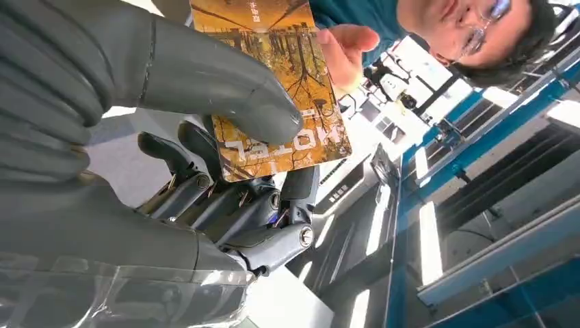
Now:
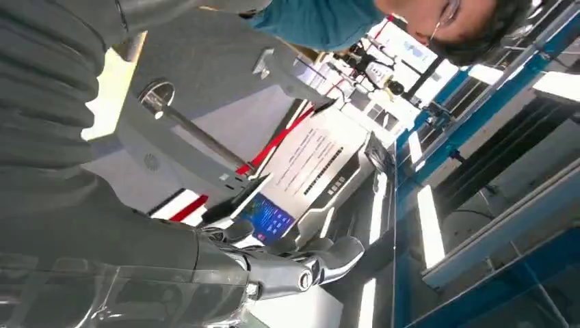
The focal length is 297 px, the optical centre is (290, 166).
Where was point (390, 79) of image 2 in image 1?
[403, 93]
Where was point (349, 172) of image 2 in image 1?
[352, 181]
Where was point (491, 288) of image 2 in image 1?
[486, 310]
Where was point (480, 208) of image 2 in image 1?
[482, 230]
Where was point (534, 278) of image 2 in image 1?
[531, 306]
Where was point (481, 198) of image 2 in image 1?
[484, 220]
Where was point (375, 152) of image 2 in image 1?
[380, 163]
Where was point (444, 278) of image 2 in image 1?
[440, 296]
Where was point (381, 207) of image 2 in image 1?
[382, 219]
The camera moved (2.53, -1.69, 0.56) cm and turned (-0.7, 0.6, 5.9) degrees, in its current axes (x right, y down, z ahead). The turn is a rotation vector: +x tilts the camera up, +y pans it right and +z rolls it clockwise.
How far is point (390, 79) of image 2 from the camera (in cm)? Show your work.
Match in image 1: (403, 93)
Lens distortion: small
Without the rotation = (403, 93) rotated by (0.7, -0.6, -5.9) degrees = (392, 78)
Disparity in x = 392 − 390 = 2 px, too small to triangulate
Estimated depth ≈ 387.7 cm
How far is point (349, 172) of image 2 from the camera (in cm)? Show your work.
Match in image 1: (352, 181)
Lens distortion: small
Without the rotation = (352, 181) rotated by (0.7, -0.6, -5.9) degrees = (350, 171)
Disparity in x = 350 − 349 = 1 px, too small to triangulate
Estimated depth ≈ 642.2 cm
